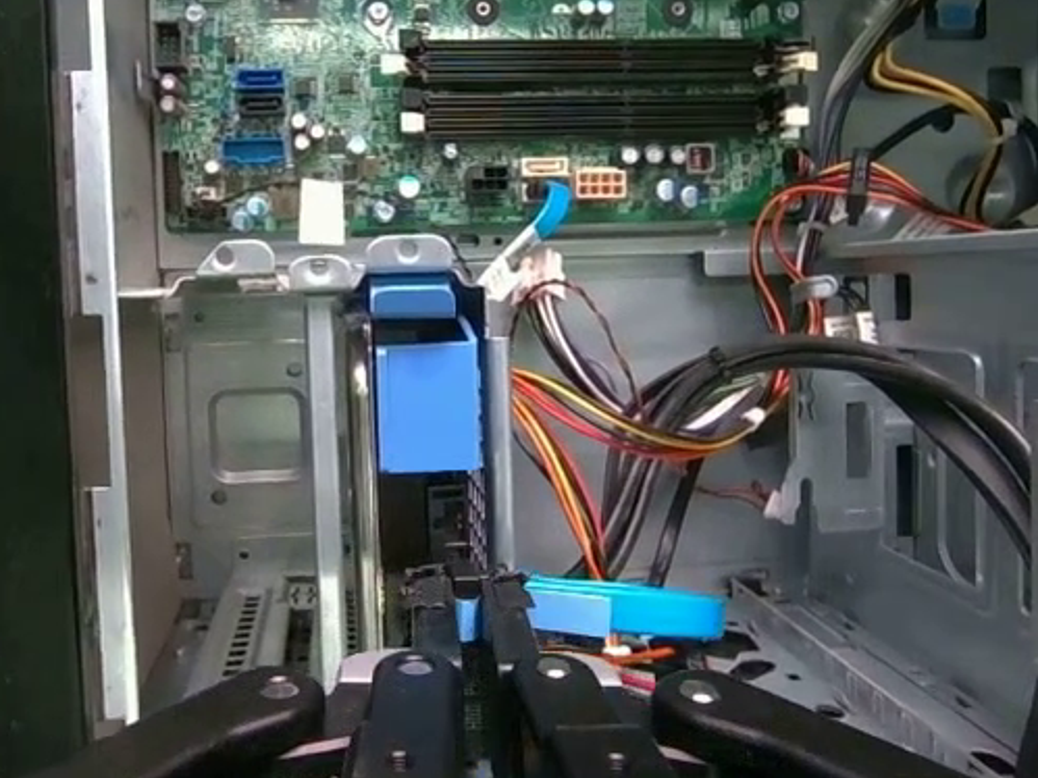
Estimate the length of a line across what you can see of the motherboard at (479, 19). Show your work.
Actual span ≈ 23.9 cm
Edge pixels: (154, 19), (799, 19)
Span in pixels = 799 − 154 = 645 px
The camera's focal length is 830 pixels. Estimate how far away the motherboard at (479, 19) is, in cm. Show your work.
Depth = focal length × actual span / span in pixels = 830 × 23.9 / 645 = 30.8 cm
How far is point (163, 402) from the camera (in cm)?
31.0
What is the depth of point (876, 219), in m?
0.28
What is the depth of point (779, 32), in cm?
30.9
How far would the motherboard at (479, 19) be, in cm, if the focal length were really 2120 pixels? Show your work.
Depth = focal length × actual span / span in pixels = 2120 × 23.9 / 645 = 78.6 cm
